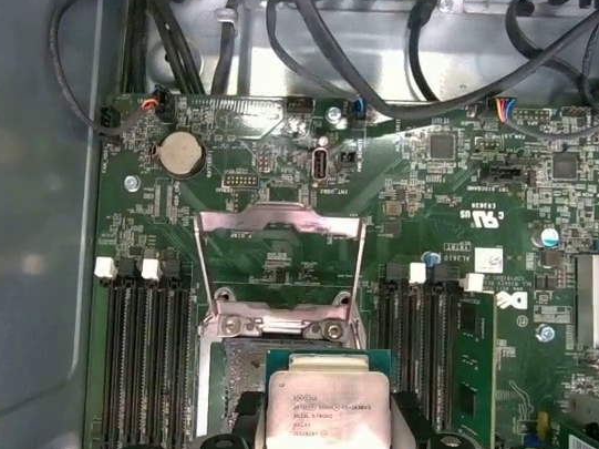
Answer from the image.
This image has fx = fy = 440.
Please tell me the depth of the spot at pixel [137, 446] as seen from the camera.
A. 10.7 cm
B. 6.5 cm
A
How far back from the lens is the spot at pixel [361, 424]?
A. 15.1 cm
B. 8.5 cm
A
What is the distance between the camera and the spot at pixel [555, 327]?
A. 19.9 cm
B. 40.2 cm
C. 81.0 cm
A
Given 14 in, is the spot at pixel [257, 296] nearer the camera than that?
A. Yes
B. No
A
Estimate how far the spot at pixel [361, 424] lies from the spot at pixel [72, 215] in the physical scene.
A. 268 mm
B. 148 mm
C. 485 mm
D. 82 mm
B
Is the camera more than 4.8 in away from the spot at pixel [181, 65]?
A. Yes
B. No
A
